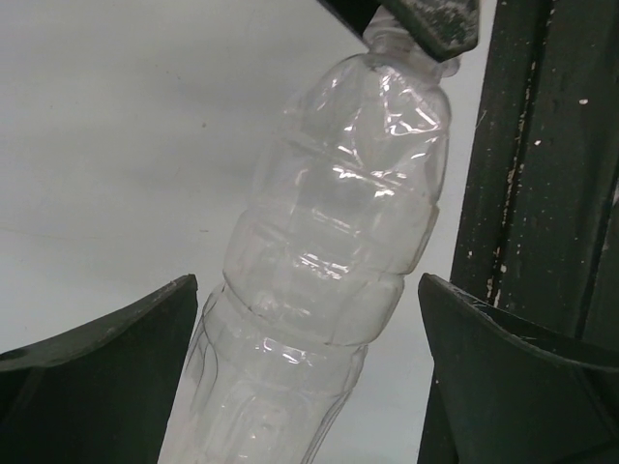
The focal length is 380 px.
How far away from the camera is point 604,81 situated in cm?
25.6

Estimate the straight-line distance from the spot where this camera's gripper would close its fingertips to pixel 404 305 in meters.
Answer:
0.191

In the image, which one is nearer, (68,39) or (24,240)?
(68,39)

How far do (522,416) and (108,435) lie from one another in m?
0.089

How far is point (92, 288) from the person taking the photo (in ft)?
1.445

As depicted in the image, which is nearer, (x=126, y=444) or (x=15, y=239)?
(x=126, y=444)

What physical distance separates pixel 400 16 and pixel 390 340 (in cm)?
27.1

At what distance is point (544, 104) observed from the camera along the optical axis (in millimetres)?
269

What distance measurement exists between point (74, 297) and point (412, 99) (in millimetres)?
482

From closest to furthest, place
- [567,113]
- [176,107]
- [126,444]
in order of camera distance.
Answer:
[126,444], [567,113], [176,107]

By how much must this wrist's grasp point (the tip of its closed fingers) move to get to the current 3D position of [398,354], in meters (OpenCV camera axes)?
(0.075, 0.084, 0.173)

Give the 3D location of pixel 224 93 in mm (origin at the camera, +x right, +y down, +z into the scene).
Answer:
(-84, -136, 361)

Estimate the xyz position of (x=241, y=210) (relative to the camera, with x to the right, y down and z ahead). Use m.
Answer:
(-0.069, -0.024, 0.365)

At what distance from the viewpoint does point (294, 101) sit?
1.109 feet

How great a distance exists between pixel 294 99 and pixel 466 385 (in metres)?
0.292

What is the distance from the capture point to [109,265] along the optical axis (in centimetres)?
42.8

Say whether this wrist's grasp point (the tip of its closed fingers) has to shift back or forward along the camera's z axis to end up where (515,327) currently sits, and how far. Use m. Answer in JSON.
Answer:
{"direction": "back", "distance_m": 0.059}

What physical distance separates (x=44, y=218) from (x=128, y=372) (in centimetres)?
46.9

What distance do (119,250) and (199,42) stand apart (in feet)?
0.783

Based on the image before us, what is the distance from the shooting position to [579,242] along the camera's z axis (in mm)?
267

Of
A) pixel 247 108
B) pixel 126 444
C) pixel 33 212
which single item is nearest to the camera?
pixel 126 444

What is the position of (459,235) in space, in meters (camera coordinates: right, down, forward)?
(0.117, 0.000, 0.300)

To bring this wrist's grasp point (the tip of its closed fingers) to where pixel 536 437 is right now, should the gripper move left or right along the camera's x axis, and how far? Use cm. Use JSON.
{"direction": "right", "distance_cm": 4.5}

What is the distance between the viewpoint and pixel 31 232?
1.540 ft

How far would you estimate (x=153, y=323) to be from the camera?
0.106 metres

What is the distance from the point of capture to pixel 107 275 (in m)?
0.430

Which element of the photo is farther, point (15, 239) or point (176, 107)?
point (15, 239)
